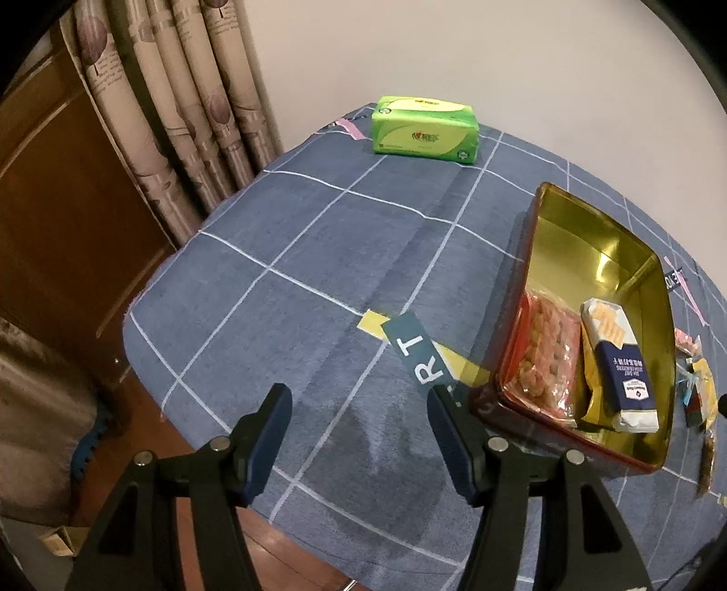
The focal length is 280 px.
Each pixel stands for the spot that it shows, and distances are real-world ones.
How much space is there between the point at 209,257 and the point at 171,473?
240 mm

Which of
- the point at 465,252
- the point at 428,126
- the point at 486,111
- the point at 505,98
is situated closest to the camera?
the point at 465,252

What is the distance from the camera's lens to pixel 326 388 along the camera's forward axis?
18.3 centimetres

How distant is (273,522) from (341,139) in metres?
0.45

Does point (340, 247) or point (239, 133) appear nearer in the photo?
point (340, 247)

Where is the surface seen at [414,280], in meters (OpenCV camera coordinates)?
(0.044, -0.027, 0.220)

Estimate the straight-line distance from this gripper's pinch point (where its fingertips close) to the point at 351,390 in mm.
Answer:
52

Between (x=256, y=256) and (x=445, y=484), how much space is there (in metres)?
0.24

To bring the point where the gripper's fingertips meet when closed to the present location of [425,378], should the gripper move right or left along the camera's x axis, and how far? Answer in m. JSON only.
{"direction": "right", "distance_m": 0.045}

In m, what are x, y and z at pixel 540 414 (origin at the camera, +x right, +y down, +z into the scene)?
(0.098, 0.054, 0.120)

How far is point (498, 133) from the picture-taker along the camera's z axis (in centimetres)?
36.0

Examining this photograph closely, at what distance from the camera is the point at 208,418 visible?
0.574 feet

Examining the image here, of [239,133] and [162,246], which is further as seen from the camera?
[162,246]

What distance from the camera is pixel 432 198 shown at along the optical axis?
270 millimetres

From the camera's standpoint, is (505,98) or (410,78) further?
(410,78)

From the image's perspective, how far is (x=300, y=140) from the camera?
653 millimetres

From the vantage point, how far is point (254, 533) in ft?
1.78

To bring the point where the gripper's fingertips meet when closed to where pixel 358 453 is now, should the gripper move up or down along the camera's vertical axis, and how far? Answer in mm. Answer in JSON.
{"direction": "down", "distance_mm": 52}

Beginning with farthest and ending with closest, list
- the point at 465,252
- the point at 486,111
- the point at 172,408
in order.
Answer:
the point at 486,111 > the point at 465,252 > the point at 172,408

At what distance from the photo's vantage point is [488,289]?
0.695 feet

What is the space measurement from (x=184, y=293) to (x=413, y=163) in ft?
0.99

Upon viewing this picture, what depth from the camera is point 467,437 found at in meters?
0.08

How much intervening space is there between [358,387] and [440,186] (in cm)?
23.5

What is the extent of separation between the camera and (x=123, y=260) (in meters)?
0.58

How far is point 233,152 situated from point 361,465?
769mm

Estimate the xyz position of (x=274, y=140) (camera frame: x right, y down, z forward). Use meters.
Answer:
(-0.250, -0.516, 0.688)

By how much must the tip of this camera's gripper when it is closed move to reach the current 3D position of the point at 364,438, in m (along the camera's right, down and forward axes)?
(0.004, 0.044, 0.034)
